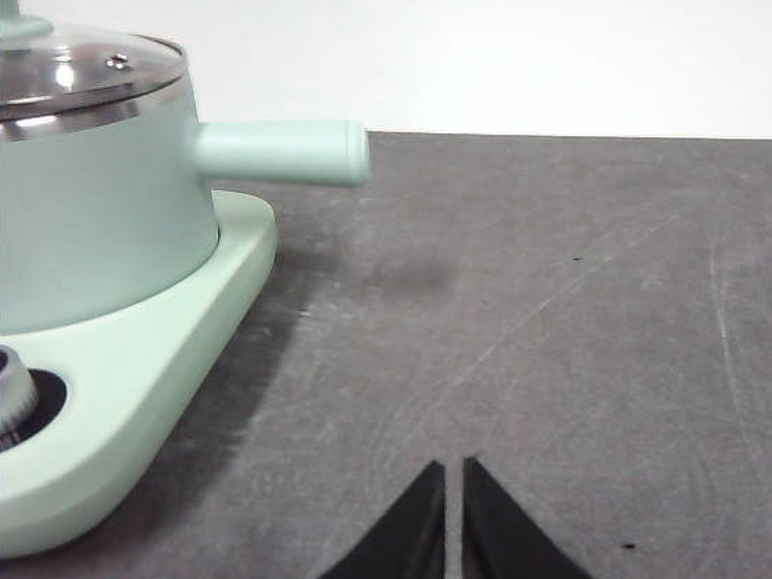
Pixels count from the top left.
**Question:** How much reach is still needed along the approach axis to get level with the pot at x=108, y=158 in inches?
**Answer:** 6.4

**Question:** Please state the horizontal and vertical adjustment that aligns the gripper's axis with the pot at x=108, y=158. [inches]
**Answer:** left 5.6, up 1.8

